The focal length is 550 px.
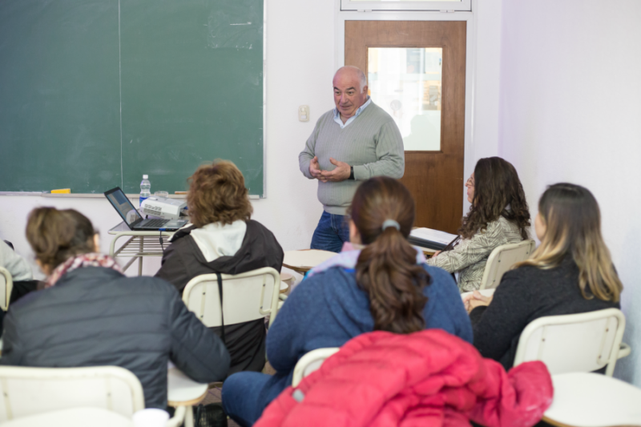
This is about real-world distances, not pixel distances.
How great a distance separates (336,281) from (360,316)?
0.31 feet

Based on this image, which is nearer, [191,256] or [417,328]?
[417,328]

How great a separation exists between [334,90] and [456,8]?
1421 mm

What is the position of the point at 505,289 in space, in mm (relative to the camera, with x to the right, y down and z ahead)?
(534, 220, 1588)

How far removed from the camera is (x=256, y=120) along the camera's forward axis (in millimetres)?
4172

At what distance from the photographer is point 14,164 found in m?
4.12

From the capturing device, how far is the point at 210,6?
4.05 metres

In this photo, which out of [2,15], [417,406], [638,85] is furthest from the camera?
[2,15]

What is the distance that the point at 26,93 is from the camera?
13.3ft

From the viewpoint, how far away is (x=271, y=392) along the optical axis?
4.75 feet

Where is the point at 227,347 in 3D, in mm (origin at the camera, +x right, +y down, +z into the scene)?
(-335, 485, 1990)

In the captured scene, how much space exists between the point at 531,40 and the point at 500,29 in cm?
84

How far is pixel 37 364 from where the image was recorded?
1.20m

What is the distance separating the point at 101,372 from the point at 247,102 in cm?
325

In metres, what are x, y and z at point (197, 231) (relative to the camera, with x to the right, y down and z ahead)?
(-0.44, 0.06, 1.95)

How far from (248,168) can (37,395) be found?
10.4 feet

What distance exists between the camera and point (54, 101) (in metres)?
4.07

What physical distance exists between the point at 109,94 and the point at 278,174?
4.53 ft

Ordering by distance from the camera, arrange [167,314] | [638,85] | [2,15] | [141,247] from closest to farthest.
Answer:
1. [167,314]
2. [638,85]
3. [141,247]
4. [2,15]

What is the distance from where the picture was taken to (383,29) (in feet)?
13.6

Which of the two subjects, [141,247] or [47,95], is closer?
[141,247]

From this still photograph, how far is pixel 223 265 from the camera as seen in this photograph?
1.89m

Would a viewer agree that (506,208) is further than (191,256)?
Yes
